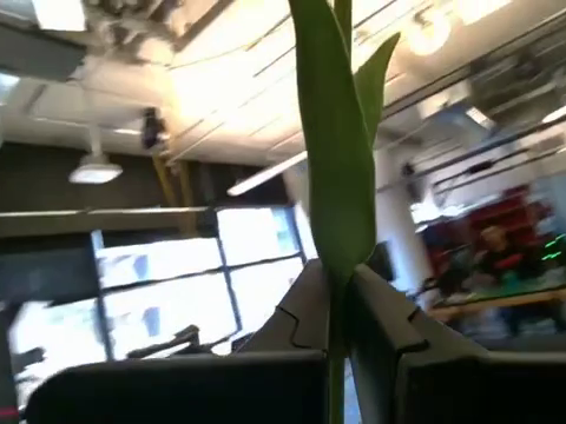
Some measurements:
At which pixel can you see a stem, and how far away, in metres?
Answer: x=335, y=176, 0.09 metres
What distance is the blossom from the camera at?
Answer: There isn't a blossom in this view.
